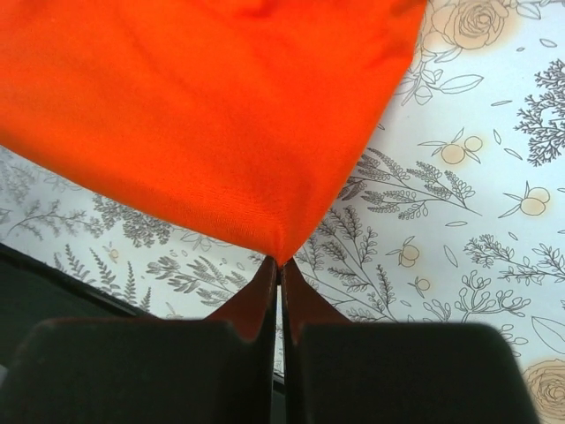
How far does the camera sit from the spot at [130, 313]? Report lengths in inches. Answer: 11.5
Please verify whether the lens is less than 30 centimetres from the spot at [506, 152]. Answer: yes
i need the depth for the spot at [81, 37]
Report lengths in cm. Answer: 19.9
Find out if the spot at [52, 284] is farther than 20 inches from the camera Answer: no
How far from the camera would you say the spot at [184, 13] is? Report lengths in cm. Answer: 19.9
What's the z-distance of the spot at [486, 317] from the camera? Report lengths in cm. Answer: 19.3
